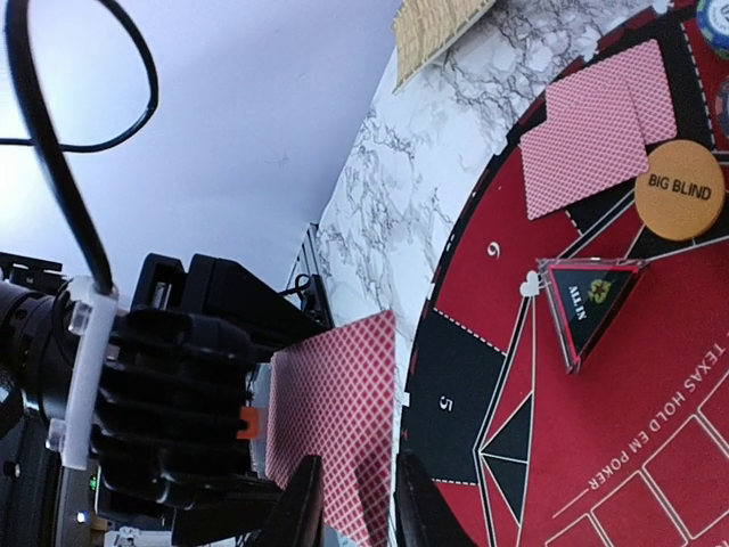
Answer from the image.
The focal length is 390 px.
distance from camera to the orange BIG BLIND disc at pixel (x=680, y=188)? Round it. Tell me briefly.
Its depth is about 5 inches.
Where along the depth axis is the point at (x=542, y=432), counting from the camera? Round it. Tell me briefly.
I'd estimate 8 inches.
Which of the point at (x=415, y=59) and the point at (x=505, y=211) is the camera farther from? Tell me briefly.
Farther: the point at (x=415, y=59)
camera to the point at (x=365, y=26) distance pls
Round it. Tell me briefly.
It's roughly 19 inches from the lens.
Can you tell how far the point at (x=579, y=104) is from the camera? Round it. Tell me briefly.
It's roughly 8 inches from the lens.
